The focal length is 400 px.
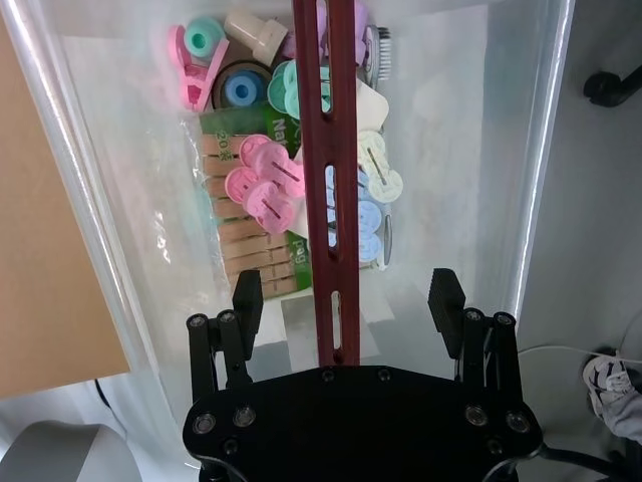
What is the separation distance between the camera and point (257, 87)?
25.4 cm

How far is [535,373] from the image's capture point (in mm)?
1256

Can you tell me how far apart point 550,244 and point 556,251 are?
0.036 metres

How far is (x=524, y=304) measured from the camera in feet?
3.764

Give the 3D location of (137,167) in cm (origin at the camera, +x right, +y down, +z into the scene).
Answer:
(-14.4, -5.9, 31.2)

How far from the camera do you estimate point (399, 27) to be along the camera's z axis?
0.932ft

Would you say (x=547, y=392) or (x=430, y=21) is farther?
(x=547, y=392)

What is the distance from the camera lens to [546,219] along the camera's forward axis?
1.004 m

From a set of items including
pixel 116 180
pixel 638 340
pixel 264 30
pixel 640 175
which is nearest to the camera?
pixel 264 30

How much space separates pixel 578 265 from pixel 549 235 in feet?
0.538

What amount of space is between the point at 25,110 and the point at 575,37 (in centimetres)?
94.4

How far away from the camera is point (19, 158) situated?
0.320 meters

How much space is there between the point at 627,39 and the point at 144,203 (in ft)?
3.260

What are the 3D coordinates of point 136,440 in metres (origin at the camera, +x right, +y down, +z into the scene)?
(-0.303, 0.331, 0.649)

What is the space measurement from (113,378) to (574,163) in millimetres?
1056

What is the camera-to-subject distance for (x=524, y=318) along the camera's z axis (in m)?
1.174

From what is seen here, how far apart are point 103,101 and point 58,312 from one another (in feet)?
0.704

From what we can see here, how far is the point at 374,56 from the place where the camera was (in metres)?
0.285

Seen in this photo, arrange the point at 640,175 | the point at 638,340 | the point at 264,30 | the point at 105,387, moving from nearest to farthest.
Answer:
the point at 264,30, the point at 105,387, the point at 640,175, the point at 638,340

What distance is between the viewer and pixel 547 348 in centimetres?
121.6

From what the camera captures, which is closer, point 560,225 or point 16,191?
point 16,191

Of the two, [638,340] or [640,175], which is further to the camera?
[638,340]

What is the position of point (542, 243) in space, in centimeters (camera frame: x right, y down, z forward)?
(59.5, 0.5, 104.3)
